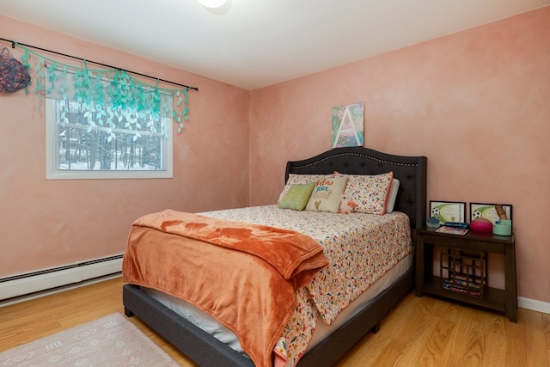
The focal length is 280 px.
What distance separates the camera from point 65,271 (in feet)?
8.52

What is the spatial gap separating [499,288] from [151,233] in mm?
2803

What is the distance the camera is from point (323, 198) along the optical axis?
106 inches

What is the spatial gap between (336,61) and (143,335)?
314 cm

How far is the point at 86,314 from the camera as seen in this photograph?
216 cm

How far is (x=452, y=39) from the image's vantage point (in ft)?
8.34

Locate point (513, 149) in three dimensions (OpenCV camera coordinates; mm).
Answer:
(1921, -277, 2285)

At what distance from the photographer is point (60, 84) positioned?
2543mm

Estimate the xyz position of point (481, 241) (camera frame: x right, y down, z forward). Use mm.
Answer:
(1544, 430, 2119)

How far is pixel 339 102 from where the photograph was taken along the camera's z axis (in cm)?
332

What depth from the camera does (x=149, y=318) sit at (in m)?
1.81

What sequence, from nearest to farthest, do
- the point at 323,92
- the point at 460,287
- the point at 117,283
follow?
the point at 460,287, the point at 117,283, the point at 323,92

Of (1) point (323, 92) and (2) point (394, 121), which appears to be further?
(1) point (323, 92)

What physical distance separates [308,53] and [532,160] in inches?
85.9

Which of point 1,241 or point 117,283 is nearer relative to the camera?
point 1,241

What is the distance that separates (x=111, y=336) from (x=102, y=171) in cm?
165

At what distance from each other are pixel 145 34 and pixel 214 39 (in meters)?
0.61

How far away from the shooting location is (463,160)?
251 cm

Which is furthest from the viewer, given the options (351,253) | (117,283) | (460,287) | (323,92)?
(323,92)

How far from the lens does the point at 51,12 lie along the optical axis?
2.24 metres

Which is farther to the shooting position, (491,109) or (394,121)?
(394,121)

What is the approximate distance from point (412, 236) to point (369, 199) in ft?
1.92

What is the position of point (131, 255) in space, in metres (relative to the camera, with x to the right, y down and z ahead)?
(-1.04, 0.52, 2.05)
